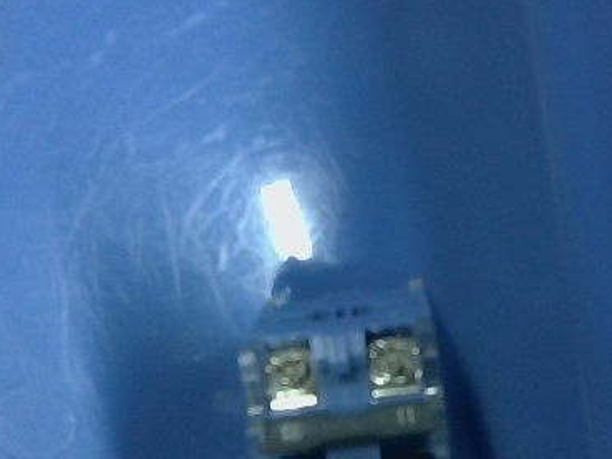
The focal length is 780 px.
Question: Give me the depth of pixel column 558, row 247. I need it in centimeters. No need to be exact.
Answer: 14 centimeters.

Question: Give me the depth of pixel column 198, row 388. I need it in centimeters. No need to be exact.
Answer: 16 centimeters.

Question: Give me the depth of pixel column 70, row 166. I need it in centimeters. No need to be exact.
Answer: 15 centimeters.

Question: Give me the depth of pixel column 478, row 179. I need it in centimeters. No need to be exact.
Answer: 14 centimeters.

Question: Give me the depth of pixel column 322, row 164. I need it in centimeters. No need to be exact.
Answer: 14 centimeters.

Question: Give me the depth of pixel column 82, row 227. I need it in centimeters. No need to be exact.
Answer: 15 centimeters.

